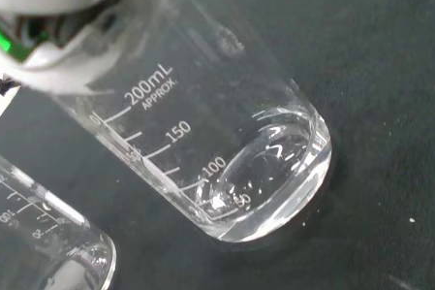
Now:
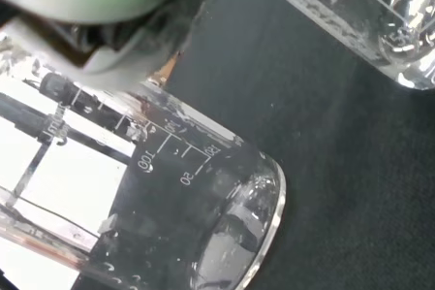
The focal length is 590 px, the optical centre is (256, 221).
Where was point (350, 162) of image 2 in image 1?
[162, 265]
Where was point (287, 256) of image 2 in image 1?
out of view
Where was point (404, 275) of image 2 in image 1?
out of view
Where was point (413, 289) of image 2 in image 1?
out of view
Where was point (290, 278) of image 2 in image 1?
out of view
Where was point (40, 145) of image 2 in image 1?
out of view
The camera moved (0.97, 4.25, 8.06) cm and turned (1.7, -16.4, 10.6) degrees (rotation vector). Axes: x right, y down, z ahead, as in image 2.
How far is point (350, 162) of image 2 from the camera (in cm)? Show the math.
In image 1: (162, 265)
Lens distortion: small
With the camera's turn undone = (162, 265) rotated by (-1.7, 16.4, -10.6) degrees = (342, 283)
Shift in y = 283 - 162 = 121 px
Pixels from centre = 283 - 221 = 62 px
Depth = (focal length * move down - pixels from centre * move ahead) / shift = (590 * 4.25 - 62 * 8.06) / 121 = (2507.5 - 499.72) / 121 = 2007.78 / 121 = 16.6 cm
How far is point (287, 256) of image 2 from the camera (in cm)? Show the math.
In image 1: out of view, so can't triangulate
Depth ~ 16.8 cm
